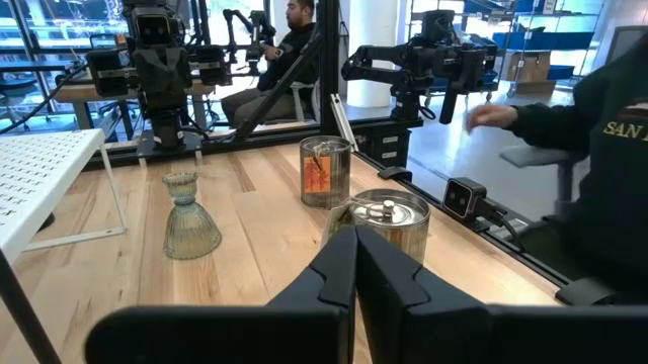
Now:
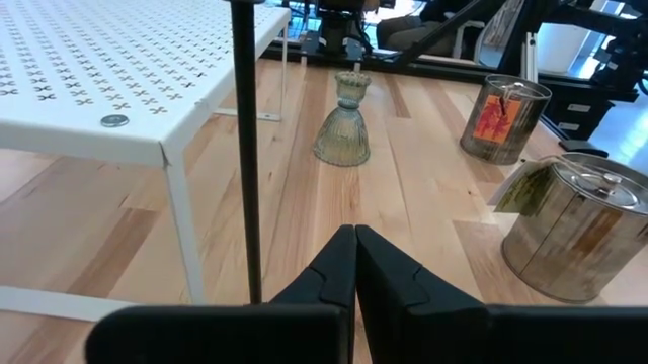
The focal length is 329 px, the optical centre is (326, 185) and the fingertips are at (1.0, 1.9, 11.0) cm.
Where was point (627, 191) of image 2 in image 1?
[403, 207]
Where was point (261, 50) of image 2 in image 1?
[72, 178]
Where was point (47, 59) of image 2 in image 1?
out of view
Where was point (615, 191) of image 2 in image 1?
[394, 212]
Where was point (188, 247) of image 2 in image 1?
out of view
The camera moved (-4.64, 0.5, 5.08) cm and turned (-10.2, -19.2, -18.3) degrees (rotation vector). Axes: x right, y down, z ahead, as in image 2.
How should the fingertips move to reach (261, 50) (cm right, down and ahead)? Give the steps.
Match in image 1: (72, 178)
Lens distortion: small, but the parallax is too slight for a reliable depth
Depth ≈ 27.3 cm
Right of the camera = (x - centre x) × depth / focal length = (261 - 326) × 27.3 / 329 = -5.4 cm
Down from the camera = (y - centre y) × depth / focal length = (50 - 185) × 27.3 / 329 = -11.2 cm
From the fingertips = (right, down, depth) - fingertips = (-5.4, -11.2, 27.3) - (1.0, 1.9, 11.0) = (-6.4, -13.1, 16.3) cm
Is that point where the fingertips would close? no
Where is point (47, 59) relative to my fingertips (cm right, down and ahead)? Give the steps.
Match in image 1: out of view, so can't triangulate
Depth ≈ 19.7 cm
Right of the camera ≈ -17.0 cm
Down from the camera ≈ -7.7 cm
From the fingertips = (right, down, depth) - fingertips = (-17.0, -7.7, 19.7) - (1.0, 1.9, 11.0) = (-18.0, -9.6, 8.7) cm
Is that point where the fingertips would close? no
